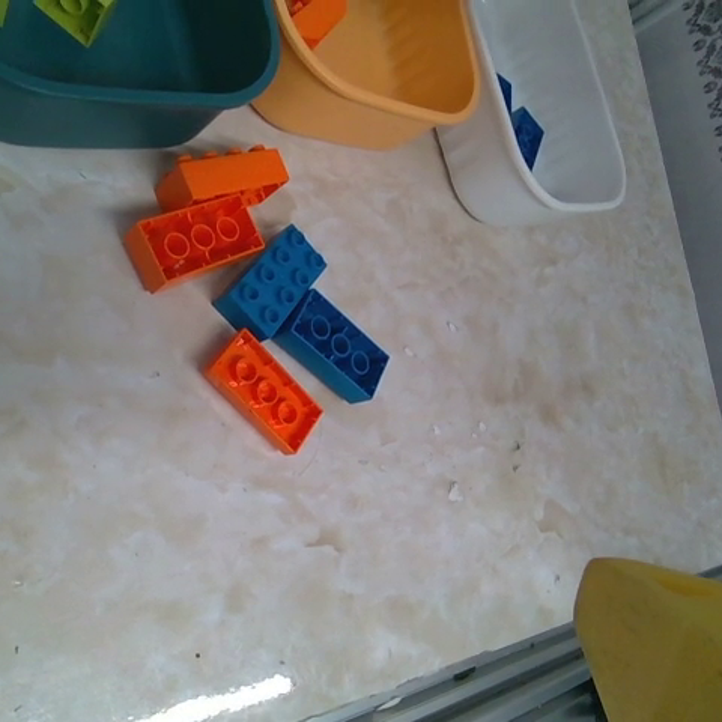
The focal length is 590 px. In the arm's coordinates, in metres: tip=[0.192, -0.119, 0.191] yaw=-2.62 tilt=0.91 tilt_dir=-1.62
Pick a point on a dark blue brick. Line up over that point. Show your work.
Dark blue brick: pixel (334, 343)
Where the gripper would land: (24, 548)
Offset right in the image ≈ 0.150 m
Offset up in the image ≈ 0.112 m
Image right, in the arm's axes = (cos(yaw), sin(yaw)) = (cos(-2.62), sin(-2.62)) = (-0.867, -0.498)
Image up, in the arm's axes = (-sin(yaw), cos(yaw)) = (0.498, -0.867)
Move = offset right × image right + offset up × image up = 0.150 × (-0.867, -0.498) + 0.112 × (0.498, -0.867) = (-0.074, -0.172) m
Goal = tip + move = (0.192, -0.119) + (-0.074, -0.172) = (0.118, -0.291) m
Distance to move = √((-0.074)² + (-0.172)²) = 0.187 m
Lined up before the move (within 0.02 m)? 0.187 ≥ 0.02, so no
